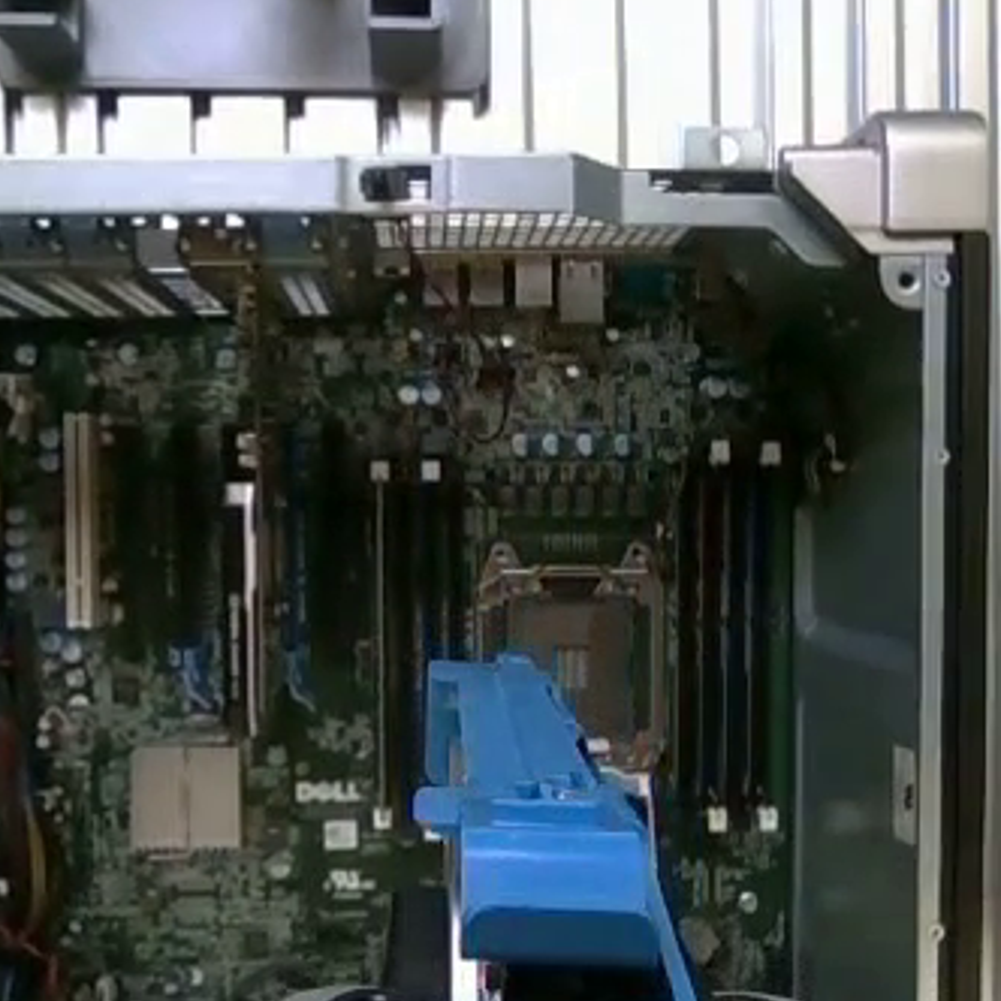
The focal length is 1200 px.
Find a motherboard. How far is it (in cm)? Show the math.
Position in the image: (595, 517)
Endpoints: (30, 651), (786, 612)
Apparent size = √((786 − 30)² + (651 − 612)²) = 757 px
Real size ≈ 31.0 cm
Distance from the camera = focal length × real size ÷ apparent size = 1200 × 31.0 ÷ 757 = 49.1 cm
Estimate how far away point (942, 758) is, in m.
0.351
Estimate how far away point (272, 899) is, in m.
0.496
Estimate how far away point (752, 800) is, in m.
0.492
